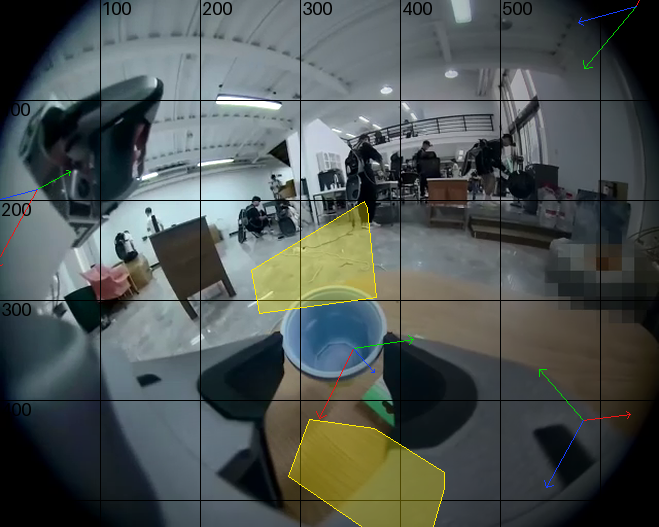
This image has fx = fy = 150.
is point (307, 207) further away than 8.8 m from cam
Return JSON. {"answer": false}
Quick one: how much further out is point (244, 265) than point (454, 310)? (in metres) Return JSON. {"answer_m": 1.82}
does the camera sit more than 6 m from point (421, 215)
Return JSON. {"answer": false}
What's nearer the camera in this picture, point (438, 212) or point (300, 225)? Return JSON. {"answer": "point (438, 212)"}
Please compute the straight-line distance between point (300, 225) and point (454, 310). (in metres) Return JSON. {"answer_m": 3.92}
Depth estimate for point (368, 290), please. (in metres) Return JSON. {"answer_m": 0.36}
